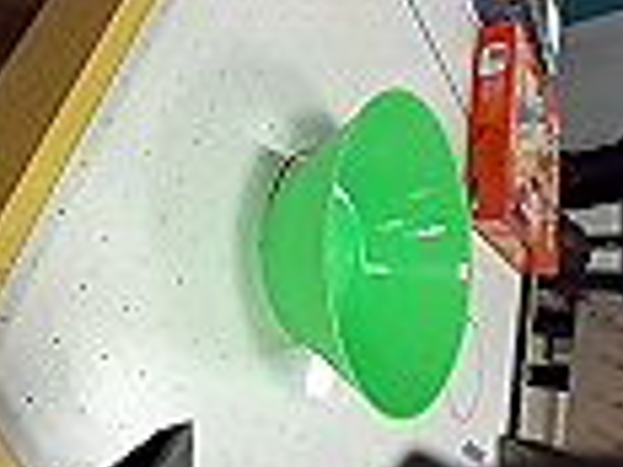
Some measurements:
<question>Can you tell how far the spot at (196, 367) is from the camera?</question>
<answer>It's 0.264 meters away.</answer>
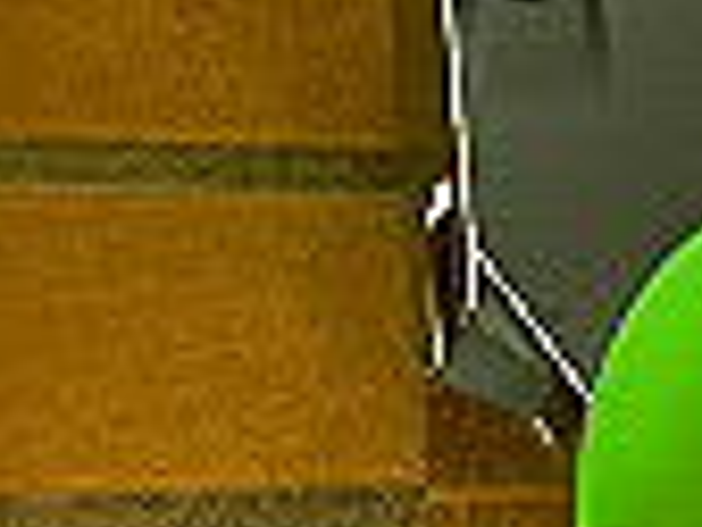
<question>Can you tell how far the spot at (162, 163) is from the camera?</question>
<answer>It's 0.752 meters away.</answer>
